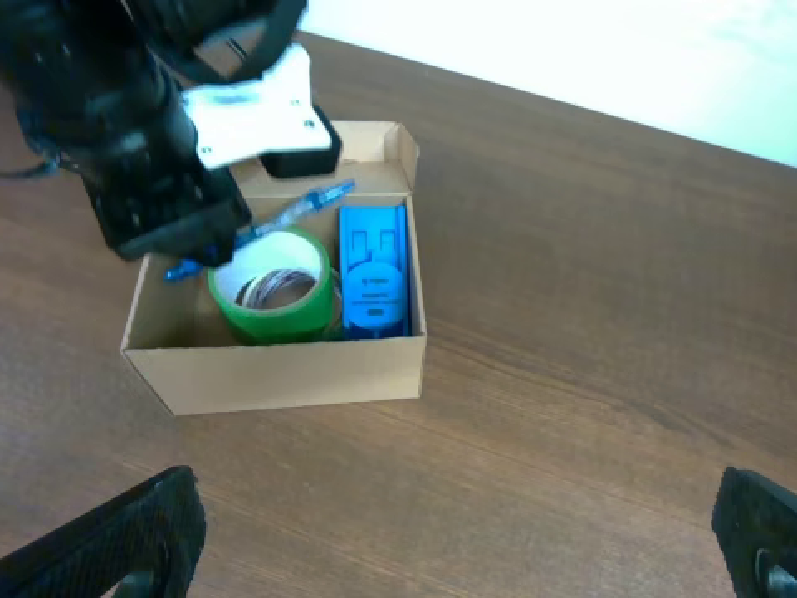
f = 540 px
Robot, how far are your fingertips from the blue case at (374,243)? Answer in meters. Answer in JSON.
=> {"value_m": 0.355}
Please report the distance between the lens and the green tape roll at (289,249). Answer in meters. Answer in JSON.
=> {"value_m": 0.441}
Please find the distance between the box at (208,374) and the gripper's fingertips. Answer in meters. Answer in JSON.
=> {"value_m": 0.323}
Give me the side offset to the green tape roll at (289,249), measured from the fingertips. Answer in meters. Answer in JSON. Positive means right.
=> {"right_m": -0.145}
